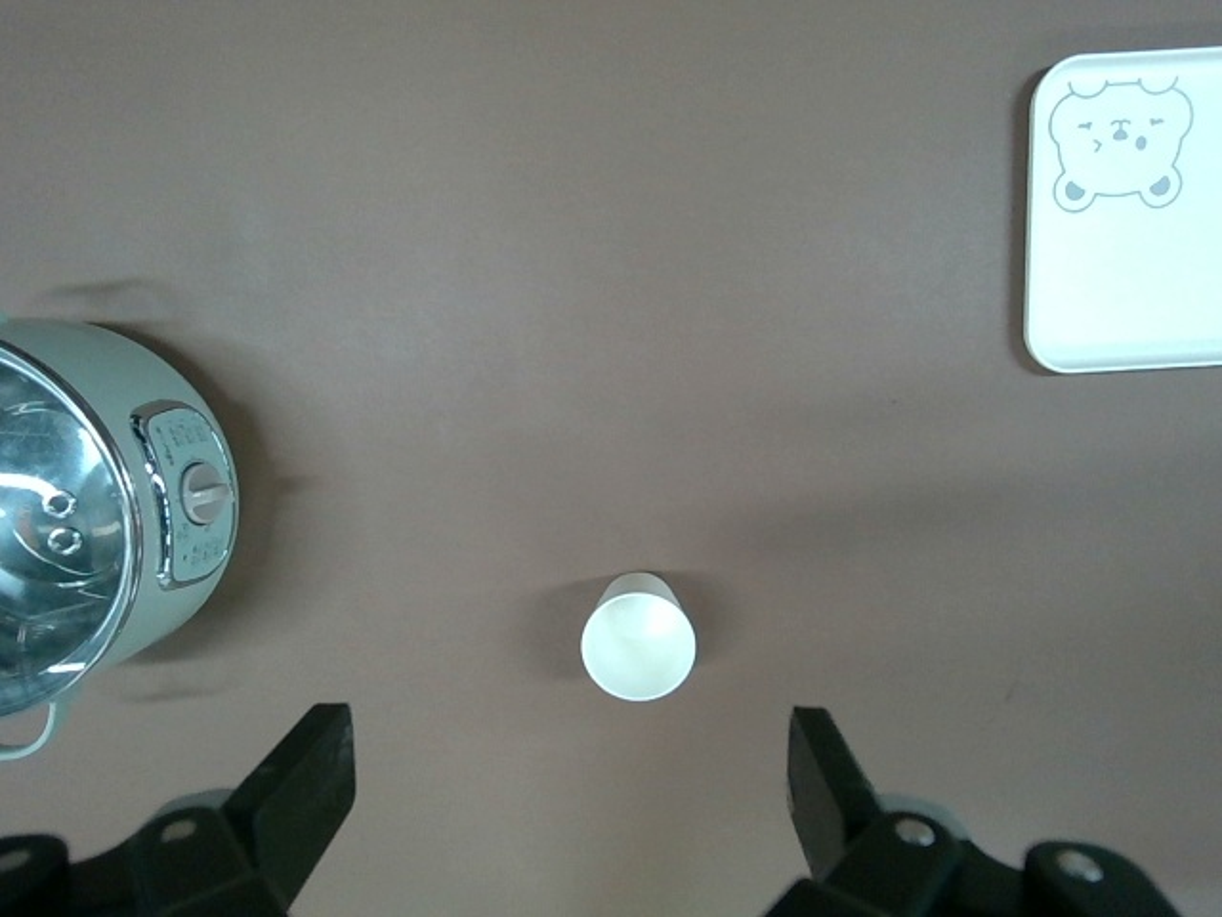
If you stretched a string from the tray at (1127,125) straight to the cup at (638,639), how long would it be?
19.9 in

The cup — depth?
19.5 in

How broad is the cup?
3.1 in

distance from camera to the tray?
20.8 in

